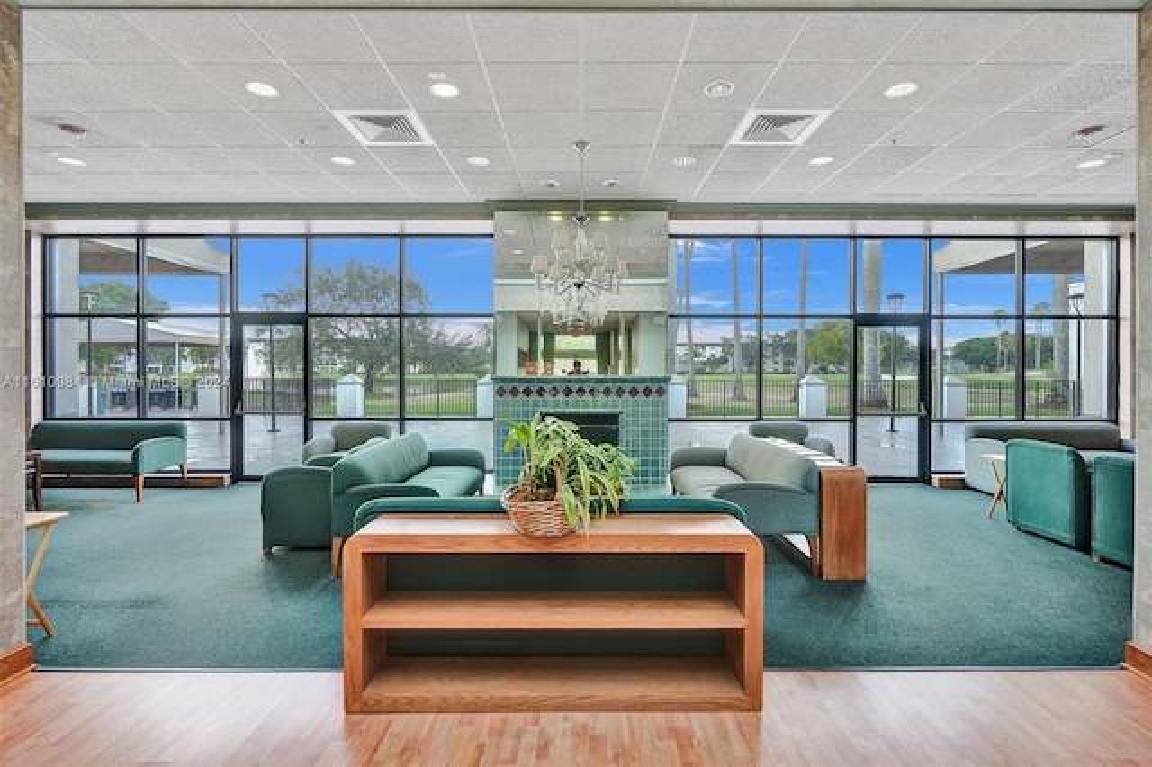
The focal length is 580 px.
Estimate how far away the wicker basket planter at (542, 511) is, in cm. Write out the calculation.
Opposite edges: (503, 507), (575, 527)
Physical span ≈ 28.9 cm
Span in pixels = √((575 − 503)² + (527 − 507)²) = 75 px
Distance = focal length × physical span / span in pixels = 580 × 28.9 / 75 = 223.5 cm
